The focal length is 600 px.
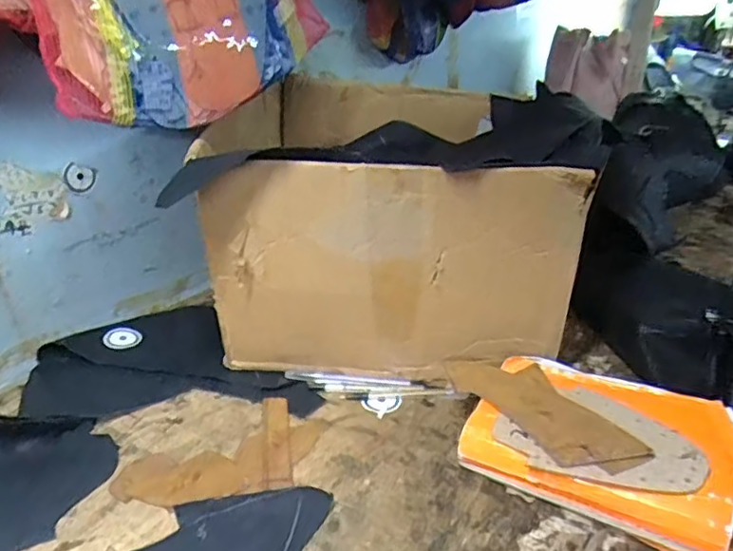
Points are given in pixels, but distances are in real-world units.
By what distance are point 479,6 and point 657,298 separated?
0.600m

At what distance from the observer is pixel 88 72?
1.540 ft

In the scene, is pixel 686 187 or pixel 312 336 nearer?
pixel 312 336

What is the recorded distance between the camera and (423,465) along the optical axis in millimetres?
515

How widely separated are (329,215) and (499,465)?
252 mm

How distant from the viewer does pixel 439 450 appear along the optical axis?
1.736 ft

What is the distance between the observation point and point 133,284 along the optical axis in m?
0.743

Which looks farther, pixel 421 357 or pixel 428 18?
pixel 428 18

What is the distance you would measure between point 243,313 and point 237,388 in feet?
0.273

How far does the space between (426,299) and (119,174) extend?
0.391 m

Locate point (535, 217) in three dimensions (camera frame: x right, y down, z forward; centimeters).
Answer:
(14.9, -5.2, 52.6)

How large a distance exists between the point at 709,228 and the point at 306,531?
0.822 meters

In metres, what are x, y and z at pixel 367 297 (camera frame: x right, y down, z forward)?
(0.001, 0.021, 0.569)

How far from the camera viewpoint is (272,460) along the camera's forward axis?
520mm

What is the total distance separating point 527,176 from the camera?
0.503m

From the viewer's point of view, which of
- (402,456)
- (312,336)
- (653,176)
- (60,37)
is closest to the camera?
(60,37)

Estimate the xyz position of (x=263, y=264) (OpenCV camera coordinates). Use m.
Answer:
(-0.096, -0.010, 0.554)

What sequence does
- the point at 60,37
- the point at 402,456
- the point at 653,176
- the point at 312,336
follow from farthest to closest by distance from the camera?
1. the point at 653,176
2. the point at 312,336
3. the point at 402,456
4. the point at 60,37

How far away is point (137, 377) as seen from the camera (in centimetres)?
62.7

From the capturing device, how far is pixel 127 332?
0.700 m

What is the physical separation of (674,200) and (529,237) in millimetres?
539

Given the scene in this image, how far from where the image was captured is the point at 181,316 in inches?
29.18

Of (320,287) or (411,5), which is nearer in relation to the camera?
(320,287)
